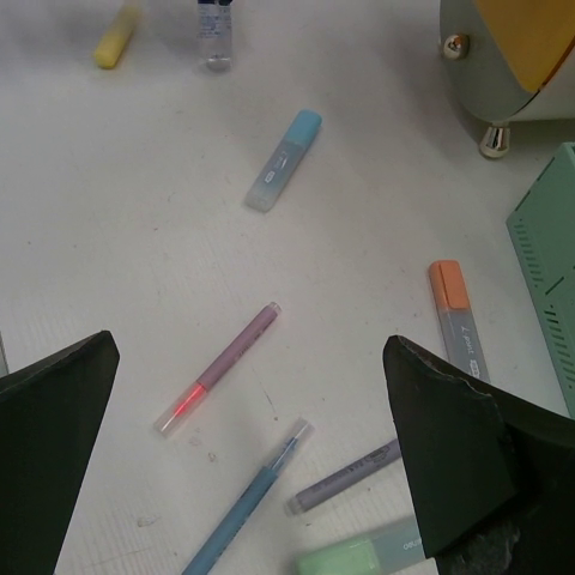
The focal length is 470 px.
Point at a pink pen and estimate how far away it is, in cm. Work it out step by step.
Position in the image: (221, 364)
Edge pixels: (159, 432), (278, 307)
Size in the image = sqrt((278 - 159)^2 + (432 - 307)^2) = 173 px
Real size ≈ 12.0 cm
Distance = focal length * real size / size in the image = 470 * 12.0 / 173 = 32.6 cm
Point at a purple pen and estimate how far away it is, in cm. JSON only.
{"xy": [346, 473], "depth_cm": 29.0}
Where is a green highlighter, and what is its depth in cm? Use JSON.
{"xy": [358, 557], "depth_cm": 26.0}
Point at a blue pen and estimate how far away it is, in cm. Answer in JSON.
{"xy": [244, 503], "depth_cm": 28.0}
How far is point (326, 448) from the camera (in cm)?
30.3
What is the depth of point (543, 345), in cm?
34.3
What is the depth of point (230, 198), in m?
0.407
